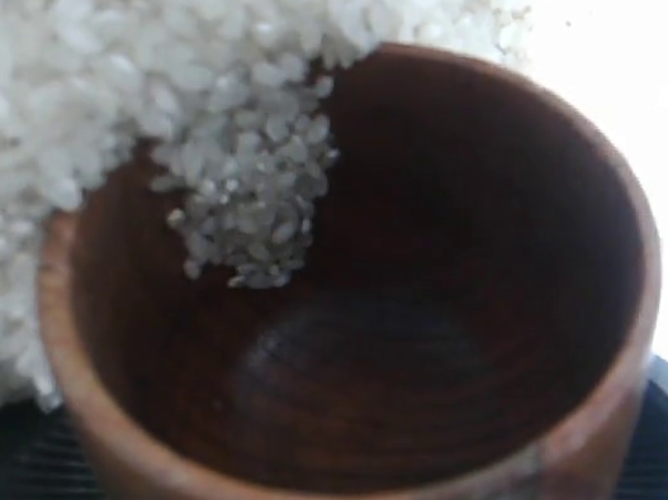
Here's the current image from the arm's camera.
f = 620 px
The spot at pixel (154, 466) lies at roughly 6.2 cm from the camera.
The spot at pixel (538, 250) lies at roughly 10.3 cm from the camera.
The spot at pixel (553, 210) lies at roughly 9.6 cm from the camera.
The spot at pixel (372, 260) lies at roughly 11.9 cm from the camera.
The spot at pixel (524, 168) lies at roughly 9.7 cm from the camera.
